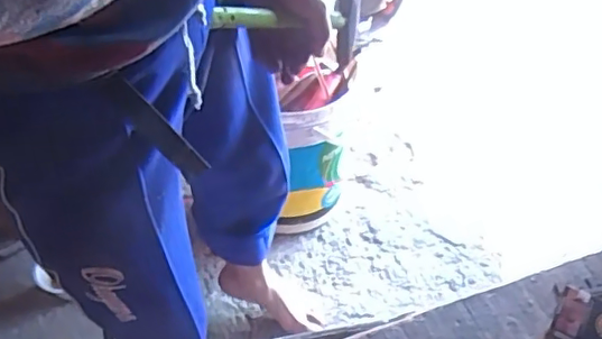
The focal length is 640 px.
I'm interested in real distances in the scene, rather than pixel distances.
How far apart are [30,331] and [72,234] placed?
755 mm

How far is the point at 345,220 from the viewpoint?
4.937 ft

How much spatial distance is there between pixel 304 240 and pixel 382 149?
358mm

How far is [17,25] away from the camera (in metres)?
0.341

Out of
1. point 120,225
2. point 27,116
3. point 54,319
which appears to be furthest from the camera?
point 54,319

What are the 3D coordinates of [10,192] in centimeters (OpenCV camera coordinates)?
(-26.1, 2.1, 58.4)

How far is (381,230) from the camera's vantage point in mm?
1485

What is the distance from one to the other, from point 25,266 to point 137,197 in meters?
0.887

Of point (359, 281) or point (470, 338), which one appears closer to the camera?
point (470, 338)

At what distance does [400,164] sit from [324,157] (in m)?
0.380

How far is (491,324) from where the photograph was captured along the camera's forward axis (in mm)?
765

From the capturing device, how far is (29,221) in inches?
23.89

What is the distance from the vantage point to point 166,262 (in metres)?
0.698

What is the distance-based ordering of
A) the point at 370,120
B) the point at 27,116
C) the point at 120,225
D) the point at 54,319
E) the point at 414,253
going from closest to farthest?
the point at 27,116
the point at 120,225
the point at 54,319
the point at 414,253
the point at 370,120

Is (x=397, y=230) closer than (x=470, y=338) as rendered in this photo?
No

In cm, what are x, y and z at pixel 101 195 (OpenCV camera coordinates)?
(-18.8, 2.5, 61.1)

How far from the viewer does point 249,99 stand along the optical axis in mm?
820

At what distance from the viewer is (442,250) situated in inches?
56.47

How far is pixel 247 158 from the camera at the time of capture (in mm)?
855

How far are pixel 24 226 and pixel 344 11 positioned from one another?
16.50 inches

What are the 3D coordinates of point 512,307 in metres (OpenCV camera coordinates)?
(0.259, 0.168, 0.779)

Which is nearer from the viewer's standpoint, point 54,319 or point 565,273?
point 565,273

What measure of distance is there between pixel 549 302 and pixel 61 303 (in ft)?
3.179
